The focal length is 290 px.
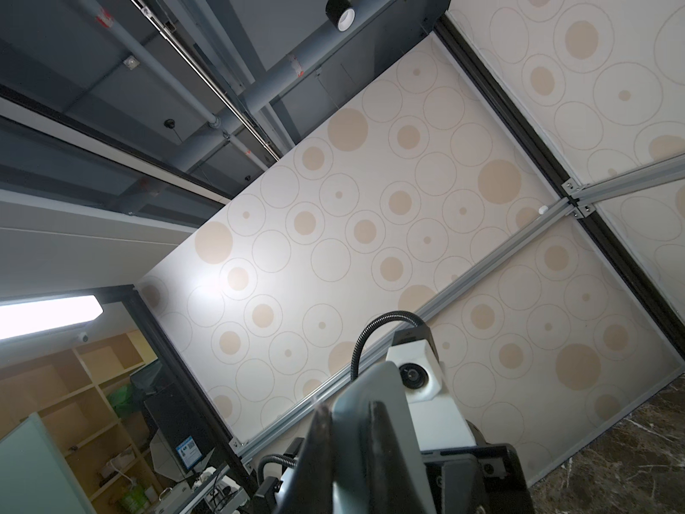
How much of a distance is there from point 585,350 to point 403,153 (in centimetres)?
62.9

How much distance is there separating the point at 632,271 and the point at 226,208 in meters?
0.995

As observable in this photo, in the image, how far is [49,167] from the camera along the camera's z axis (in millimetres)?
2051

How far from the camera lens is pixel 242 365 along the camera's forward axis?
2.488 ft

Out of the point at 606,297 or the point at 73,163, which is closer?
the point at 606,297

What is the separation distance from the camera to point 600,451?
1.925ft

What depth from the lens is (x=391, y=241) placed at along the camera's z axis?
72.6 centimetres

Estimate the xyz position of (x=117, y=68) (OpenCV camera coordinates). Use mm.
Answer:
(-1697, -1326, 2211)

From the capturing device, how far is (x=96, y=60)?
2087 mm

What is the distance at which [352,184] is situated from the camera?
734 millimetres

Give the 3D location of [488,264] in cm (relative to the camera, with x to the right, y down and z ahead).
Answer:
(35.4, 1.6, 68.5)

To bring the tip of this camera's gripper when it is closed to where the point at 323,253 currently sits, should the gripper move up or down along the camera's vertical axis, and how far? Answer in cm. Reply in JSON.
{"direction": "up", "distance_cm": 5.9}

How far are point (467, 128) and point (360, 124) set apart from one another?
269 millimetres

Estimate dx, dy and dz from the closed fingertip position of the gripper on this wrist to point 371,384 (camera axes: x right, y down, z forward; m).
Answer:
(0.008, -0.005, 0.013)

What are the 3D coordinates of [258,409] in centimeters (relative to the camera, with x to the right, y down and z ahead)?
(-21.7, 36.8, 75.4)

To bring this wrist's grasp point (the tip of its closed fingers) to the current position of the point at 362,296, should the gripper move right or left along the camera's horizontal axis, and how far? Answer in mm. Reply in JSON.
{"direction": "right", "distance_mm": 50}

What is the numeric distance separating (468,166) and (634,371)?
1.990 ft

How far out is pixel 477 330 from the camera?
0.703 meters

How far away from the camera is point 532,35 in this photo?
535 mm

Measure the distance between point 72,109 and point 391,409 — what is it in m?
3.159

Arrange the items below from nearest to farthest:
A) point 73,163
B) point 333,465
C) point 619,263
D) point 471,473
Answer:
point 333,465 < point 471,473 < point 619,263 < point 73,163

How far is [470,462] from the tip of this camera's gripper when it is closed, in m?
0.135

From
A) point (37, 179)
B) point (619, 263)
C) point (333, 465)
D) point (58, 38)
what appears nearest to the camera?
point (333, 465)

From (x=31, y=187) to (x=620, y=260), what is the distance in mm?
2992

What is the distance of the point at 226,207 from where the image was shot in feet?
2.503

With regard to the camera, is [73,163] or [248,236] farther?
[73,163]

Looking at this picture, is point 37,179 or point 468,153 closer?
point 468,153
